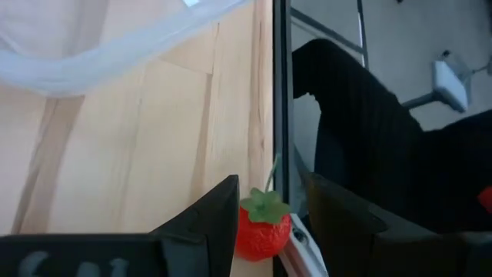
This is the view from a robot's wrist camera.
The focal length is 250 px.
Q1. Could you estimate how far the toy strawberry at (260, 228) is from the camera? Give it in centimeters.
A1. 13.6 centimetres

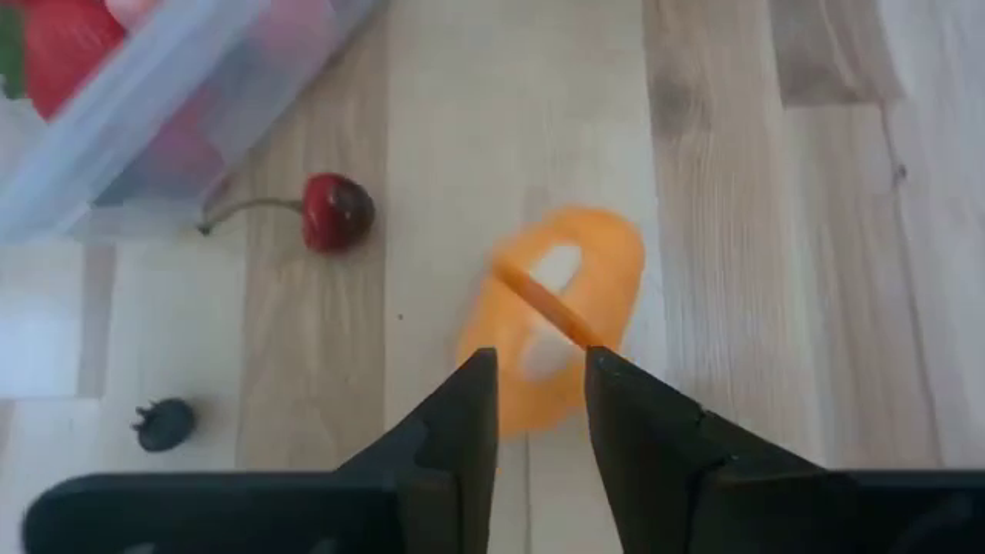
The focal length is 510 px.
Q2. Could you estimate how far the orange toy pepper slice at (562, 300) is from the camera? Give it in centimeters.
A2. 12.0 centimetres

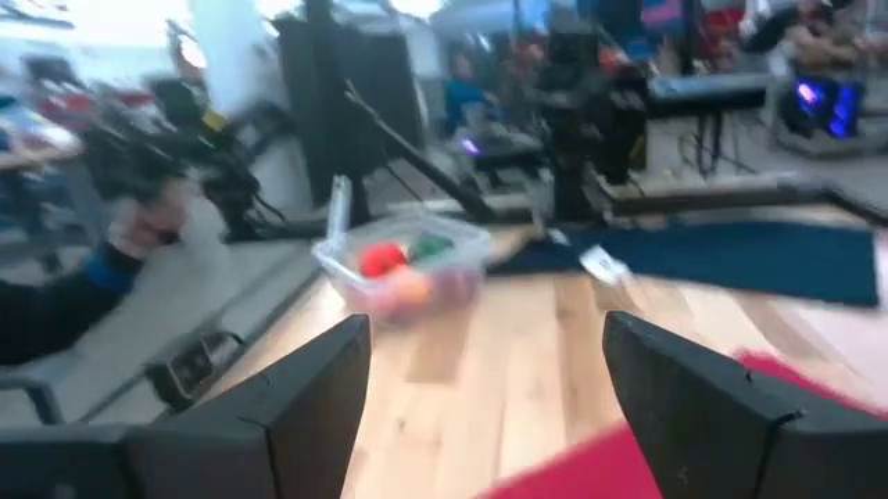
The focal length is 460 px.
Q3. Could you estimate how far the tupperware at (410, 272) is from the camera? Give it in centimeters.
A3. 43.8 centimetres

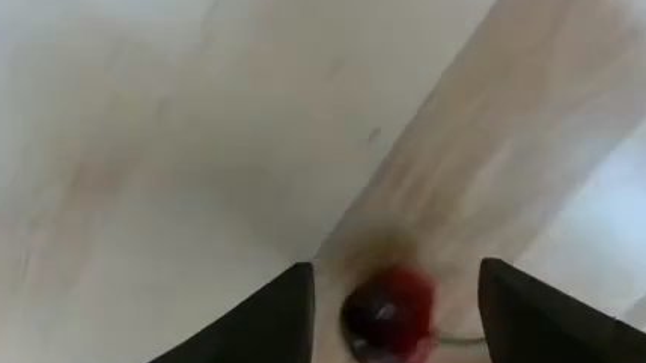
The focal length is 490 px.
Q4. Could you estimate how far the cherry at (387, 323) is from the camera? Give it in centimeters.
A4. 11.9 centimetres

